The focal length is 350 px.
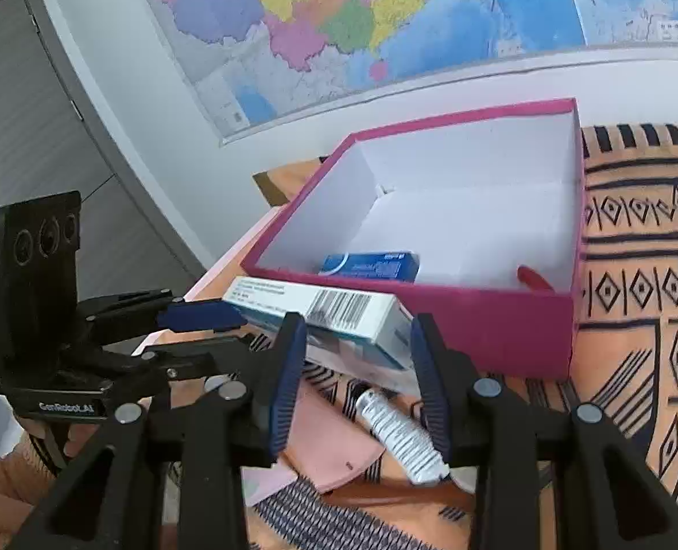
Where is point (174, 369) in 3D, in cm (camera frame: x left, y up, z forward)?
(7.4, -4.5, 14.5)

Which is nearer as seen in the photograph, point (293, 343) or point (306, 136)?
point (293, 343)

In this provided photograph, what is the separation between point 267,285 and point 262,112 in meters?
0.562

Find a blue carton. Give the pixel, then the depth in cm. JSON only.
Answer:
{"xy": [371, 267], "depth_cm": 36.2}

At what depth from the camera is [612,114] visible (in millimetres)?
269

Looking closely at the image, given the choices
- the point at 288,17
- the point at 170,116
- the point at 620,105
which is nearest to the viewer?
the point at 620,105

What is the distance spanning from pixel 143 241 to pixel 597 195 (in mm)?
1520

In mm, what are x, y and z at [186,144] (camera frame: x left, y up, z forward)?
(449, 369, 912)

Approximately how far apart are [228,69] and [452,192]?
0.491 meters

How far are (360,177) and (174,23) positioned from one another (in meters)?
0.563

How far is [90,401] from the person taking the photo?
112 millimetres

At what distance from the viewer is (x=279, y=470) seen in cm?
26.0

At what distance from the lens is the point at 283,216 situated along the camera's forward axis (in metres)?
0.373

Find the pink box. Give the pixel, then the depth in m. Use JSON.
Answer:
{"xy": [483, 326], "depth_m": 0.203}

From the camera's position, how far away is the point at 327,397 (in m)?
0.308

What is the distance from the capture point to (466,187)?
412mm

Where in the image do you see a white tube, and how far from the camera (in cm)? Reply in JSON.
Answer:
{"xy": [404, 439], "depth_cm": 23.0}

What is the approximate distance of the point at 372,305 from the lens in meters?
0.123

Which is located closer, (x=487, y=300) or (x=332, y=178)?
(x=487, y=300)

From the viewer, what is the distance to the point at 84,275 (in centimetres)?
116.3
